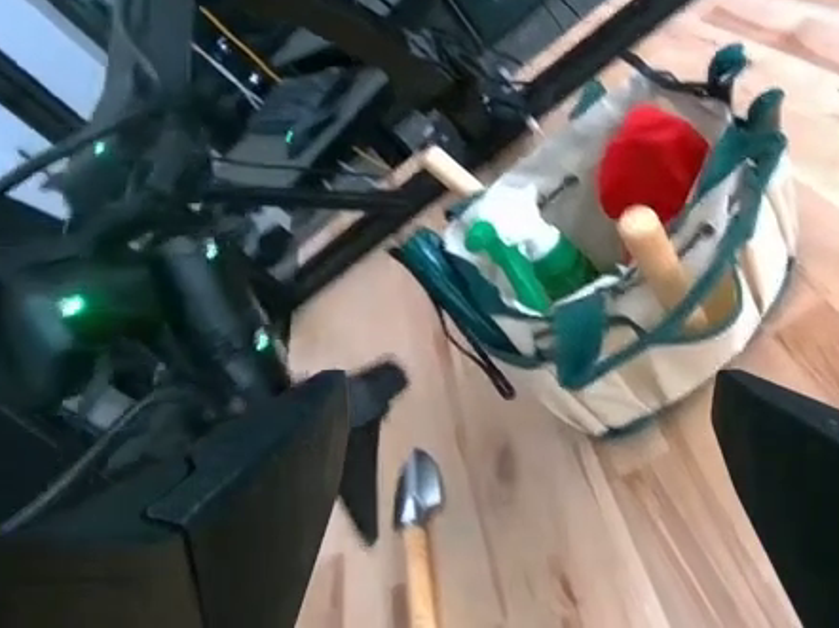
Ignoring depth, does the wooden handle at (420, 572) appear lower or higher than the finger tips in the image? Lower
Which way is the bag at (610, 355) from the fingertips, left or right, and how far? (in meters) Right 0.047 m
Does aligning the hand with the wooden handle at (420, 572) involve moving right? No
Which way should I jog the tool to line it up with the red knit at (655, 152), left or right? Right
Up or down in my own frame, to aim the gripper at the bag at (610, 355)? Down
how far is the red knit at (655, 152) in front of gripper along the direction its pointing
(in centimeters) 21.5 cm
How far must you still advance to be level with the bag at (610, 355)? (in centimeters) 16.0 cm
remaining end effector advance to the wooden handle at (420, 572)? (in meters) 0.227 m
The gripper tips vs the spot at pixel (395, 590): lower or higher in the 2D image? Higher
